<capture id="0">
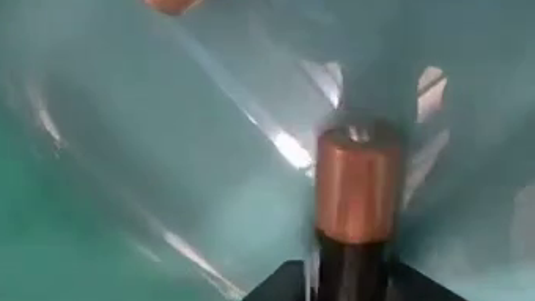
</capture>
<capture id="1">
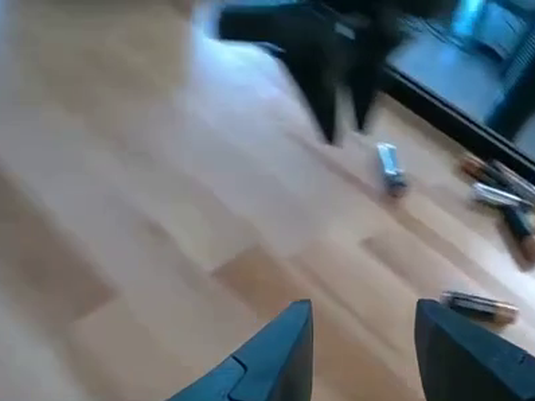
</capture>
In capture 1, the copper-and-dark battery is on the right.
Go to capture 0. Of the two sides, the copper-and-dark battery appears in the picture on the right.
